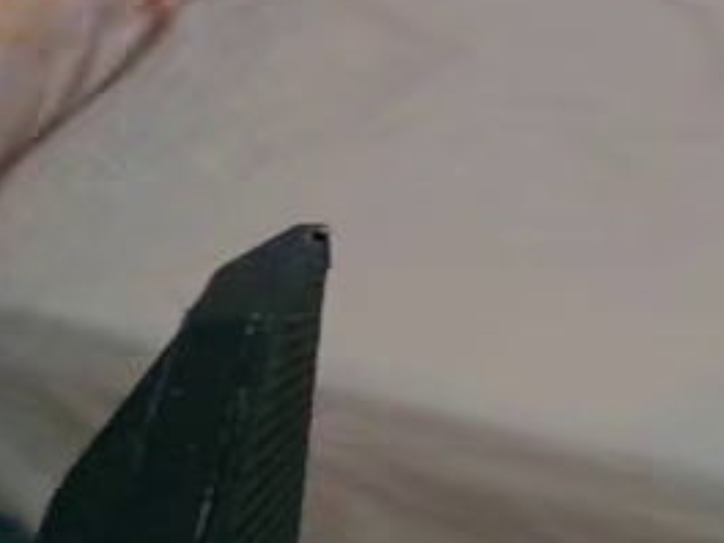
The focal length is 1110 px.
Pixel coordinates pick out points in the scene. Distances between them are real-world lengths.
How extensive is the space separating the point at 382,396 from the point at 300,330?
0.53m

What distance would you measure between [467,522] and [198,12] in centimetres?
49.5

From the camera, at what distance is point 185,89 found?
846 millimetres

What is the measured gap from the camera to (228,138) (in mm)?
800

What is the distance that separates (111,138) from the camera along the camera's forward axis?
81.1 centimetres

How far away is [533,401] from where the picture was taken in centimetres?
60.2

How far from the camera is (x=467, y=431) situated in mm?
605

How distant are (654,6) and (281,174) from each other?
34.3 centimetres

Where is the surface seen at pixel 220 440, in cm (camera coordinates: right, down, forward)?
(-0.9, 1.1, 7.9)

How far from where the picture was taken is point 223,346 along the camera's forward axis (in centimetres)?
8.7

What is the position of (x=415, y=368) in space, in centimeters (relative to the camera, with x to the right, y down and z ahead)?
(3.0, 5.2, 62.5)

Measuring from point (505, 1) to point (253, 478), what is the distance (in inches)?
33.74

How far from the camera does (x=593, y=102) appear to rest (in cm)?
79.5

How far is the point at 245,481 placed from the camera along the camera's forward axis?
8.0cm

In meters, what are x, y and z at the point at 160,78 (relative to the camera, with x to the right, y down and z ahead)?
(-0.152, -0.148, 0.861)

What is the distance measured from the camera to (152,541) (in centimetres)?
7.3

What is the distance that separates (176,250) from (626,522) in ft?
1.03
